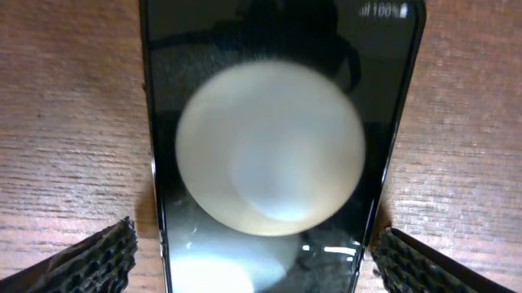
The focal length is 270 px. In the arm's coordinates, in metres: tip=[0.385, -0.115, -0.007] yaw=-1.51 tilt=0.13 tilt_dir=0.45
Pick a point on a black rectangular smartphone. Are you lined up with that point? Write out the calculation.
Black rectangular smartphone: pixel (351, 37)
Going straight down, the gripper lands at: (258, 238)
Gap right in the picture ≈ 0.025 m
Gap up in the picture ≈ 0.068 m
Picture right, in the arm's axes = (cos(yaw), sin(yaw)) = (cos(-1.51), sin(-1.51)) = (0.061, -0.998)
Picture up, in the arm's axes = (-sin(yaw), cos(yaw)) = (0.998, 0.061)
Move = gap right · picture right + gap up · picture up = 0.025 · (0.061, -0.998) + 0.068 · (0.998, 0.061) = (0.069, -0.021) m
Target = tip + move = (0.385, -0.115) + (0.069, -0.021) = (0.454, -0.136) m
Distance to move = √(0.069² + (-0.021)²) = 0.072 m
Lined up (within 0.02 m)? 0.072 ≥ 0.02, so no
